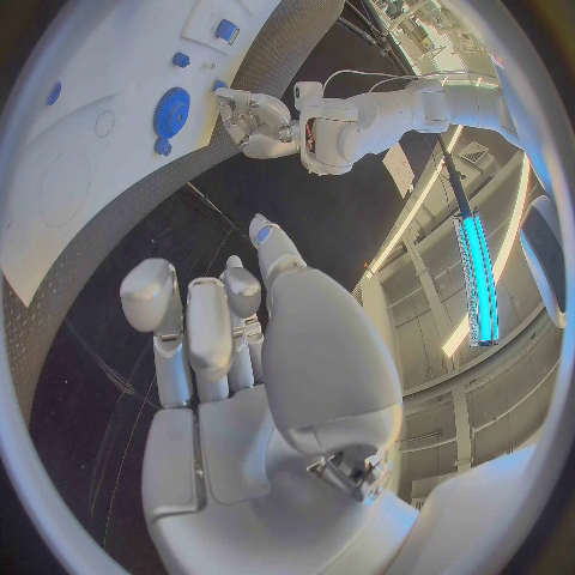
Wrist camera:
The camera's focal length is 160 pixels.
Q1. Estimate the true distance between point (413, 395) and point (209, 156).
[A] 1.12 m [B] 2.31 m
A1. [B]

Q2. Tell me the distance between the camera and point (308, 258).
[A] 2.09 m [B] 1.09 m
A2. [B]

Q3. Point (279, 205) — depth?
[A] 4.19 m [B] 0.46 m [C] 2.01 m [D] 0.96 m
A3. [D]

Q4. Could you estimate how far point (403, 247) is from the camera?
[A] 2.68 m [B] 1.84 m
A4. [A]

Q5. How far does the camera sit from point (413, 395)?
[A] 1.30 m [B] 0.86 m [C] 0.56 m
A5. [A]

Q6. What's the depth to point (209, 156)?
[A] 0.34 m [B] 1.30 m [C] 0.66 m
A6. [A]

